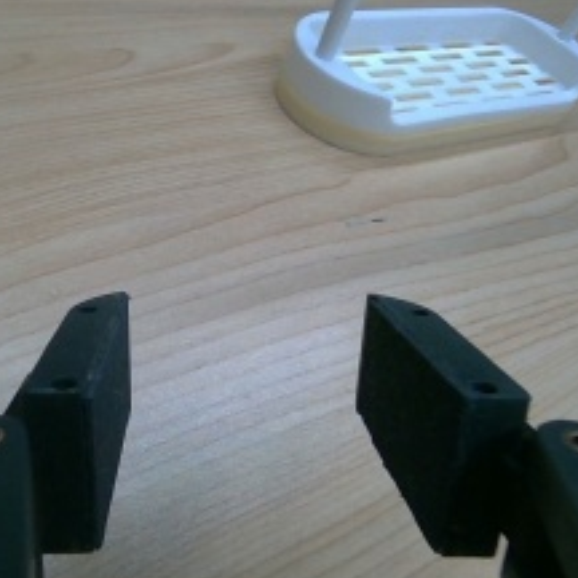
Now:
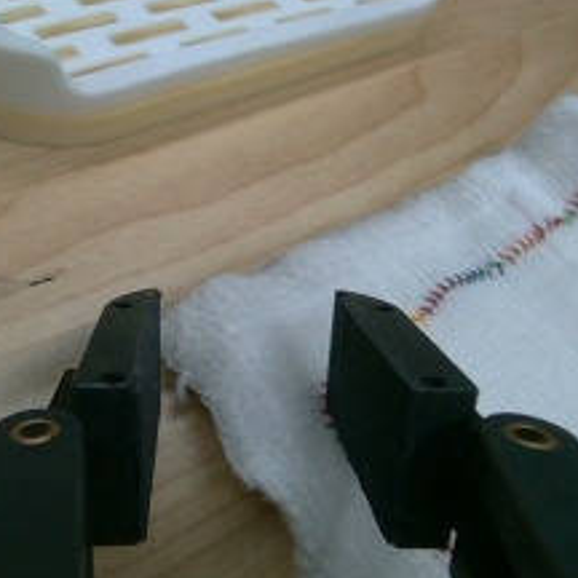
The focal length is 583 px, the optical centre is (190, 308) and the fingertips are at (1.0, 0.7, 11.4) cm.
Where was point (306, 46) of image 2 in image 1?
[500, 116]
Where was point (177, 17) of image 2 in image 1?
[427, 90]
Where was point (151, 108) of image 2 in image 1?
[418, 139]
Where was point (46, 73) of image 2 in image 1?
[383, 107]
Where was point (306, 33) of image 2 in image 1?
[502, 108]
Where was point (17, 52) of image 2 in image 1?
[369, 92]
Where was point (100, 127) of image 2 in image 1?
[395, 145]
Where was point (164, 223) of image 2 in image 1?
[434, 202]
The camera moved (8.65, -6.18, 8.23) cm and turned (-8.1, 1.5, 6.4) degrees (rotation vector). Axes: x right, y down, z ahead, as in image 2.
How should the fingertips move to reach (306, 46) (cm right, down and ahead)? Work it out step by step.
Same point in image 1: (500, 116)
Lens distortion: small
Corrected for the turn = (500, 116) rotated by (8.1, -1.5, -6.4) degrees = (471, -12)
Parallax in x = 471 - 306 = 165 px
Pixels from centre = 471 - 190 = 281 px
Depth = (focal length * move right - pixels from centre * move ahead) / parallax = (583 * 8.65 - 281 * 8.23) / 165 = (5042.95 - 2312.63) / 165 = 2730.32 / 165 = 16.5 cm
Right of the camera = (x - centre x) * depth / focal length = (306 - 190) * 16.5 / 583 = 3.3 cm
Down from the camera = (y - centre y) * depth / focal length = (46 - 308) * 16.5 / 583 = -7.4 cm
From the fingertips = (right, down, depth) - fingertips = (3.3, -7.4, 16.5) - (1.0, 0.7, 11.4) = (2.3, -8.1, 5.1) cm
Is that point where the fingertips would close? no
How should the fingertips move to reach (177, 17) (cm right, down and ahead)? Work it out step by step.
Same point in image 1: (427, 90)
Lens distortion: small
Corrected for the turn = (427, 90) rotated by (8.1, -1.5, -6.4) degrees = (393, -33)
Parallax in x = 393 - 177 = 216 px
Pixels from centre = 393 - 190 = 203 px
Depth = (focal length * move right - pixels from centre * move ahead) / parallax = (583 * 8.65 - 203 * 8.23) / 216 = (5042.95 - 1670.69) / 216 = 3372.26 / 216 = 15.6 cm
Right of the camera = (x - centre x) * depth / focal length = (177 - 190) * 15.6 / 583 = -0.3 cm
Down from the camera = (y - centre y) * depth / focal length = (17 - 308) * 15.6 / 583 = -7.8 cm
From the fingertips = (right, down, depth) - fingertips = (-0.3, -7.8, 15.6) - (1.0, 0.7, 11.4) = (-1.3, -8.5, 4.2) cm
Is that point where the fingertips would close? no
